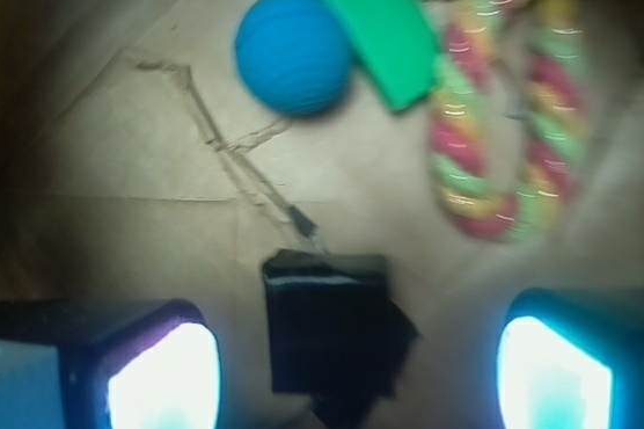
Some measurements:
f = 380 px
- need width of the blue ball
Answer in centimetres. Round it.
- 4 cm
- How far back from the lens is the green block? Answer in centimetres. Round it.
- 14 cm
- Estimate depth: the blue ball. Answer in centimetres. Round it.
- 13 cm
- Give the 3D distance separating the blue ball at (293, 53) and the black box at (328, 331). Answer in centimetres. Round it.
- 10 cm
